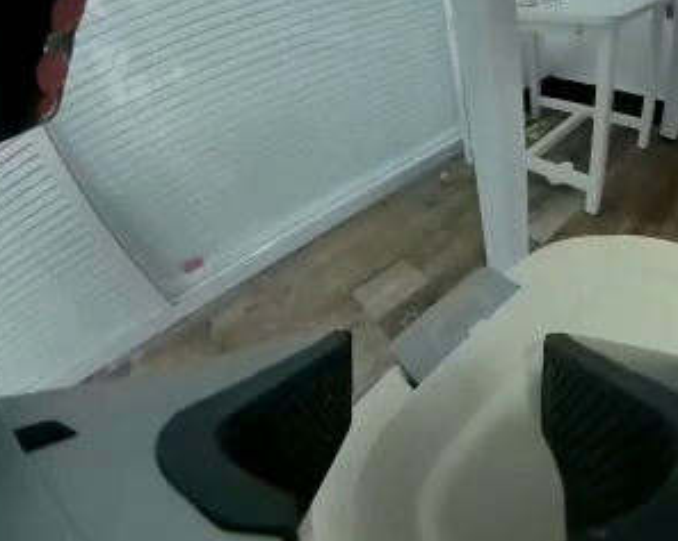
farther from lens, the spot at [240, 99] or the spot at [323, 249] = spot at [323, 249]
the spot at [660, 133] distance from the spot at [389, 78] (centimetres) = 86.0
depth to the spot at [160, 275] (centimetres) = 86.2
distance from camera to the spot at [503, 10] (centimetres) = 23.3
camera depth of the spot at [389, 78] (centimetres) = 78.0
